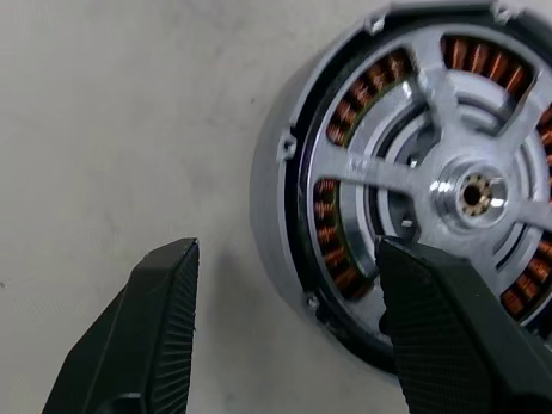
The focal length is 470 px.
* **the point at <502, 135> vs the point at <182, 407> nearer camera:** the point at <182, 407>
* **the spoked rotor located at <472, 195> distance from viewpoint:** 11.7 cm
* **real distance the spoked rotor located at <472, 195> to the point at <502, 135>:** 1.7 cm
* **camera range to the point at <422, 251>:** 9.1 cm
